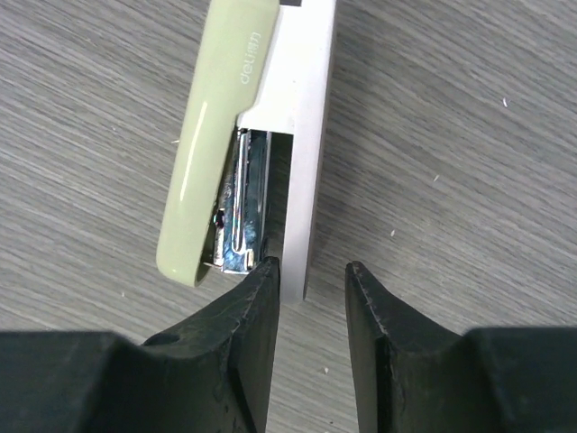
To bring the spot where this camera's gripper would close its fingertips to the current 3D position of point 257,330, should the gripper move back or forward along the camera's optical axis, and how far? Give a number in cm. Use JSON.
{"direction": "back", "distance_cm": 5.9}

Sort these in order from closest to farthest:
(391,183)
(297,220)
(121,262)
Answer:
(297,220), (391,183), (121,262)

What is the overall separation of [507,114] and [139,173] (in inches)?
5.64

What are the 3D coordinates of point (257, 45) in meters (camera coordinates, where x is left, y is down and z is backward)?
(0.009, -0.049, -0.114)

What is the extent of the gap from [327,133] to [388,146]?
0.077 feet

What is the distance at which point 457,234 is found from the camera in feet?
0.497

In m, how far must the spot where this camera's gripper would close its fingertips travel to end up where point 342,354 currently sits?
0.050

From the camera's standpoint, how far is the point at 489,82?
0.136 meters

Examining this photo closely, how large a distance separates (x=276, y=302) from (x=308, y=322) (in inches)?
1.84

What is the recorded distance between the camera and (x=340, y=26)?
0.137m

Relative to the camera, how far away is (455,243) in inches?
6.00

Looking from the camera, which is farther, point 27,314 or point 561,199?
point 27,314

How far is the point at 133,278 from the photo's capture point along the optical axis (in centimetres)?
17.4

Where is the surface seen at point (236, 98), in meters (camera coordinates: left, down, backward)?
(0.015, -0.035, -0.118)

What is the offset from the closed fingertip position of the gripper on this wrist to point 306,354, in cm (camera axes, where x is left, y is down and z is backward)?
(0.0, 4.2, -2.5)

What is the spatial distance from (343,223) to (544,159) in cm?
8.0

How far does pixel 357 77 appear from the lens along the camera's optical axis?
0.462 feet

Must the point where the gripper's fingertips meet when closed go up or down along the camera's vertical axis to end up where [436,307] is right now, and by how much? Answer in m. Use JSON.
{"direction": "down", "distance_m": 0.019}

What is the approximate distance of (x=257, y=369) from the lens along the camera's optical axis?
9.0 cm

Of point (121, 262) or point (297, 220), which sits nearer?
point (297, 220)

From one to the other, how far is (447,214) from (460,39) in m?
0.064

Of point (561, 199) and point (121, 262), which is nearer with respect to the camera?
point (561, 199)

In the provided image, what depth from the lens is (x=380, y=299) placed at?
0.098 m

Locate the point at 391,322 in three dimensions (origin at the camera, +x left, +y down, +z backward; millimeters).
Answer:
(-23, 23, -83)

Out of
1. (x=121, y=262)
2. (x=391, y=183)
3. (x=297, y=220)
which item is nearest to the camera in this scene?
(x=297, y=220)

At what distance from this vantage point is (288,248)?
0.425 ft

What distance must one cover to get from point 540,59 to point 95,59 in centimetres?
16.3
